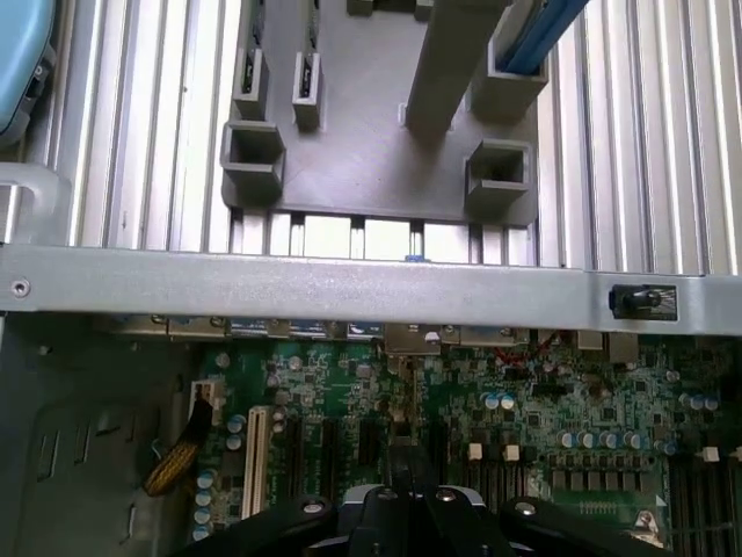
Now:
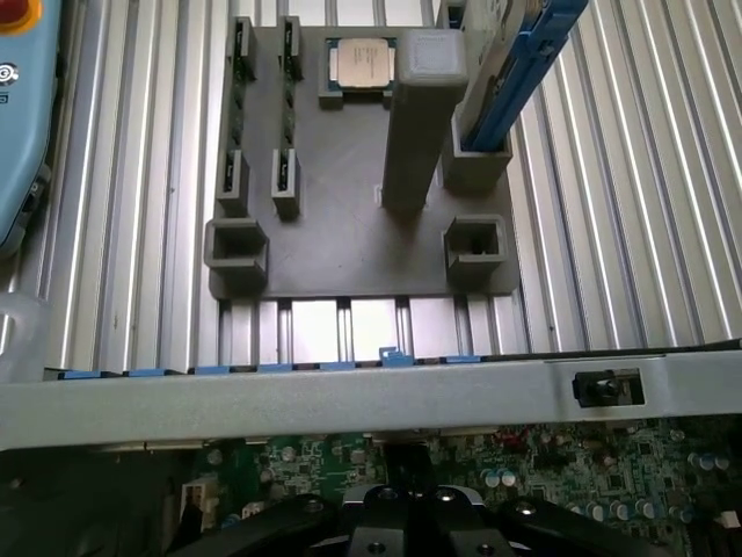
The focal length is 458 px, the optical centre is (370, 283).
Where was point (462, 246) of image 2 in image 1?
[482, 174]
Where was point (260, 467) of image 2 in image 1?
[266, 373]
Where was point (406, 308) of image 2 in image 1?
[419, 232]
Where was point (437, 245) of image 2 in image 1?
[458, 170]
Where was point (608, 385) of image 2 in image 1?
[647, 296]
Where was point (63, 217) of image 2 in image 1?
[69, 108]
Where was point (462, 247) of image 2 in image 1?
[482, 175]
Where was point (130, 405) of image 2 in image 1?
[163, 277]
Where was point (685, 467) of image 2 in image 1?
[675, 405]
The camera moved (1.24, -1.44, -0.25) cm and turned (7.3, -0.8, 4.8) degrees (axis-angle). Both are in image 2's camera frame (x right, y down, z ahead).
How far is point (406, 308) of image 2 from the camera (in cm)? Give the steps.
In image 1: (419, 232)
Lens distortion: small
Corrected for the turn = (419, 232) rotated by (-7.3, 0.8, -4.8) degrees = (423, 286)
Parallax in y = 286 - 308 = -22 px
Pixels from centre = 286 - 283 = 3 px
Depth = (focal length * move down - pixels from centre * move ahead) / parallax = (458 * (-1.44) - 3 * (-0.25)) / (-22) = (-659.52 - (-0.75)) / (-22) = -658.77 / (-22) = 29.9 cm
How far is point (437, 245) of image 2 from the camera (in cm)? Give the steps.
In image 1: (458, 170)
Lens distortion: small
Corrected for the turn = (458, 170) rotated by (-7.3, 0.8, -4.8) degrees = (455, 223)
Parallax in y = 223 - 245 = -22 px
Pixels from centre = 223 - 283 = -60 px
Depth = (focal length * move down - pixels from centre * move ahead) / parallax = (458 * (-1.44) - (-60) * (-0.25)) / (-22) = (-659.52 - 15) / (-22) = -674.52 / (-22) = 30.7 cm
